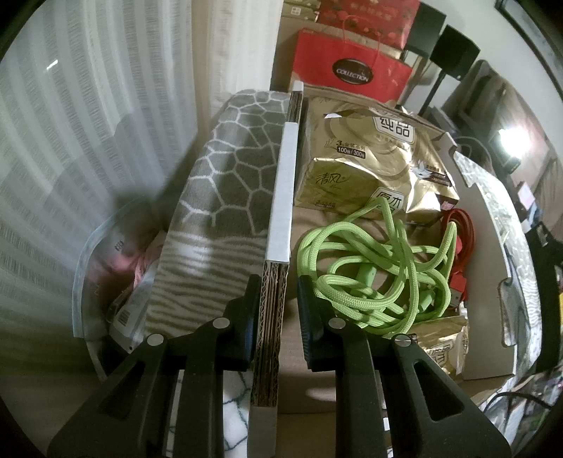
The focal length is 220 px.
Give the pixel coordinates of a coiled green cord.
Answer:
[380, 275]

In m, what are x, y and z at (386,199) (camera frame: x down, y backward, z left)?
(-0.020, -0.135, -0.072)

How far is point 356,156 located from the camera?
12.7 centimetres

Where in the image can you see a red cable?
[465,240]

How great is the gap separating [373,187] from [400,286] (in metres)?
0.067

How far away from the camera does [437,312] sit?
10.9 centimetres

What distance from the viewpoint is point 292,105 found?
14.9 centimetres

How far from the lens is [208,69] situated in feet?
0.746

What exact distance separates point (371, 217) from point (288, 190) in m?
0.096

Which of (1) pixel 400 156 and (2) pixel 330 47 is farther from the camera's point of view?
(2) pixel 330 47

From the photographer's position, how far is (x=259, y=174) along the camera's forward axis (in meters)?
0.184

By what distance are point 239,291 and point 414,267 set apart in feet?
0.355

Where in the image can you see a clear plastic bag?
[106,264]

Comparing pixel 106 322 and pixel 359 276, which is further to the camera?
pixel 106 322

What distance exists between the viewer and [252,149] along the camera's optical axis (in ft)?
0.650

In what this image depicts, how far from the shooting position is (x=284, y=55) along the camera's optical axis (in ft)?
1.505

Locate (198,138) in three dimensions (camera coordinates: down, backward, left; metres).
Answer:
(-0.163, -0.350, 0.148)

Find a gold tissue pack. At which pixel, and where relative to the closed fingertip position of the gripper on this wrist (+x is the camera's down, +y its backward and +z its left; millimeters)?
(369, 166), offset (-75, 3, -58)

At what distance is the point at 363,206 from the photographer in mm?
153

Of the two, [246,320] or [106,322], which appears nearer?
[246,320]

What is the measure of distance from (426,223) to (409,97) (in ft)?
3.608
